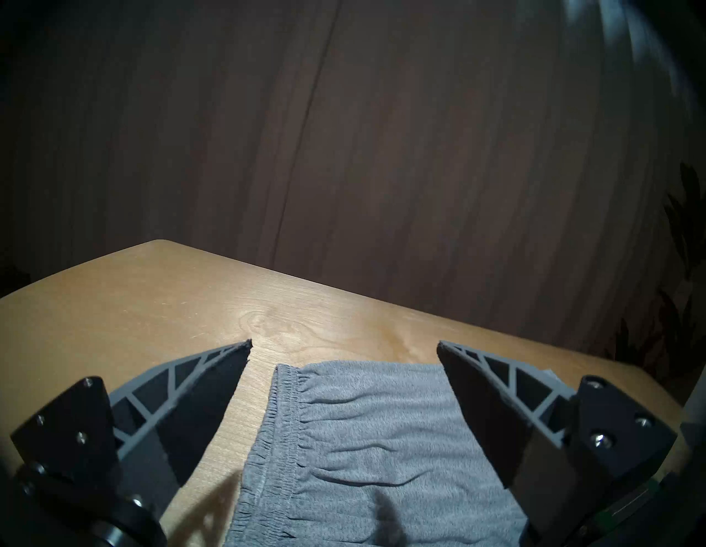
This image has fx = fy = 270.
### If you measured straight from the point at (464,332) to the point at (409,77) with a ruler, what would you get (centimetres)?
86 cm

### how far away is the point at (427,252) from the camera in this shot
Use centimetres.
101 cm

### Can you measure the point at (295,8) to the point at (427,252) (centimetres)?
100 cm

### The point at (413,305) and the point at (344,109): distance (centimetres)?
76 cm

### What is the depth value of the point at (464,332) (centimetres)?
46 cm

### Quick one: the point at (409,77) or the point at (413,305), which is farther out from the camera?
The point at (413,305)

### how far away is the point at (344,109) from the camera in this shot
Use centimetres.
87 cm

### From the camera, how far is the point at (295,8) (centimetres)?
77 cm

